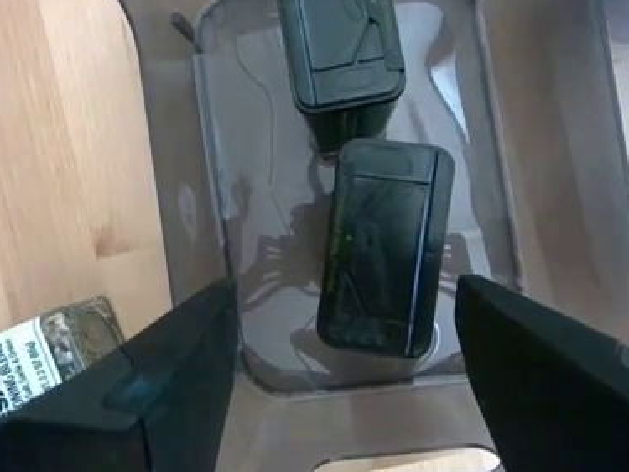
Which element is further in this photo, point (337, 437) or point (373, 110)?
point (337, 437)

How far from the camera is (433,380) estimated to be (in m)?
0.232

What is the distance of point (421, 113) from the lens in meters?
0.230

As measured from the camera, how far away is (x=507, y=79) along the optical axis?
0.748ft

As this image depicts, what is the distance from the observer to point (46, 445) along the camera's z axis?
1.55 inches

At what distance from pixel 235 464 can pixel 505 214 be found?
0.471 feet

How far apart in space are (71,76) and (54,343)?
12.0 centimetres

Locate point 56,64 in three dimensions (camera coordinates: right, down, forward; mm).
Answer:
(-118, -78, 238)

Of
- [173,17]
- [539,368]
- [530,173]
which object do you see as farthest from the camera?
[530,173]

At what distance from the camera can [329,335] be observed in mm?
147

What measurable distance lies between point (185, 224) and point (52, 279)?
0.066 metres

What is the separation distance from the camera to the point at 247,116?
0.234 m

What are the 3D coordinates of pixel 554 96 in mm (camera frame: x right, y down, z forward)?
(99, -58, 227)

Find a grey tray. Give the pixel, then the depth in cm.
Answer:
(173, 165), 23.6 cm

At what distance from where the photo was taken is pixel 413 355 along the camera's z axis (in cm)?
14.5

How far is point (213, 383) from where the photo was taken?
89 millimetres

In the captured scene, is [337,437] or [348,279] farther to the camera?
[337,437]

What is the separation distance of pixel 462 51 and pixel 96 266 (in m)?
0.184
